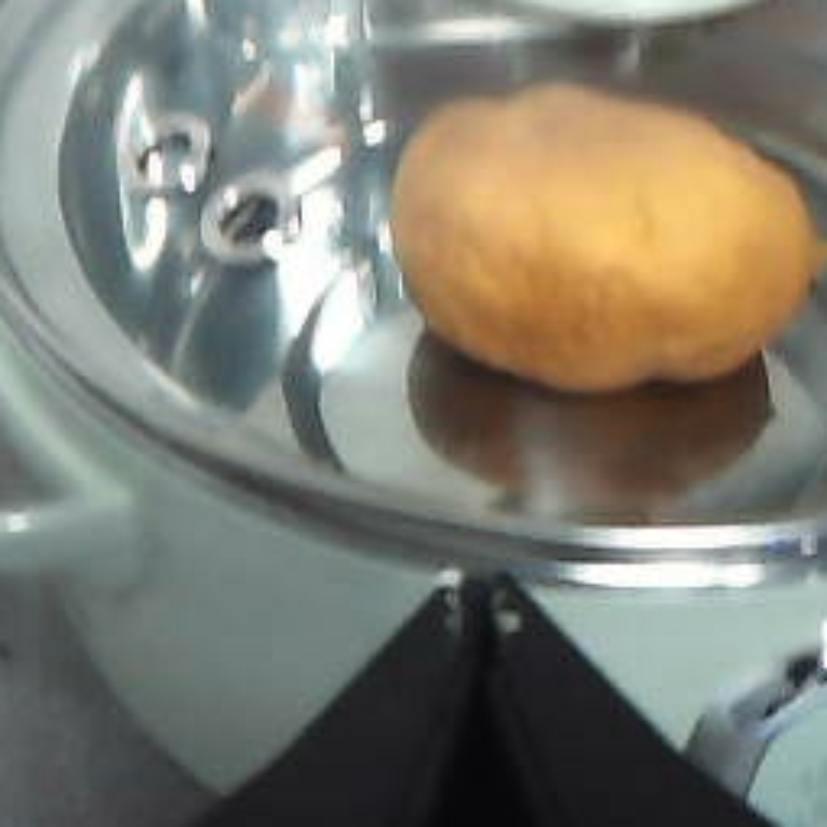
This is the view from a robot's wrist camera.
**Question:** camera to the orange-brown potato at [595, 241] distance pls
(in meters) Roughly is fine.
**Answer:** Relative to the camera, the orange-brown potato at [595, 241] sits at a depth of 0.29 meters.

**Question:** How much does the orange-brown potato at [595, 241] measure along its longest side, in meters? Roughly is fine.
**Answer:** From one end to the other, the orange-brown potato at [595, 241] is roughly 0.09 meters.

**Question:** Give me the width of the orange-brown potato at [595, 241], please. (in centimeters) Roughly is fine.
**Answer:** The orange-brown potato at [595, 241] is roughly 6 centimeters across.

